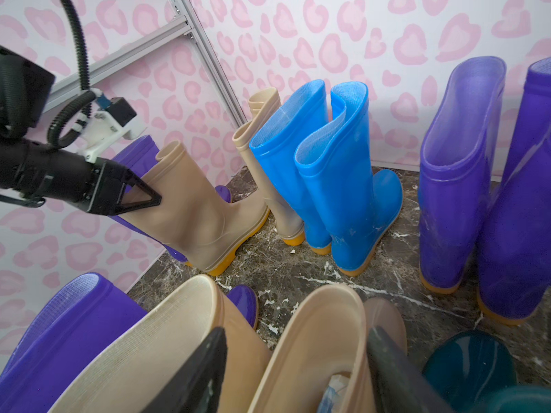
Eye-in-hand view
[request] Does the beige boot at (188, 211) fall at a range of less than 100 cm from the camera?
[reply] Yes
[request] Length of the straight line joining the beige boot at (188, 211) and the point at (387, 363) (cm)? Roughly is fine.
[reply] Approximately 43 cm
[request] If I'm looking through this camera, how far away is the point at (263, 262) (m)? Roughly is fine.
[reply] Approximately 0.52 m
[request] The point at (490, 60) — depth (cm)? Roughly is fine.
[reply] Approximately 22 cm
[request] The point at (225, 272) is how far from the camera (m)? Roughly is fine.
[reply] Approximately 0.55 m
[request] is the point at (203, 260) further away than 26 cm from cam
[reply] Yes
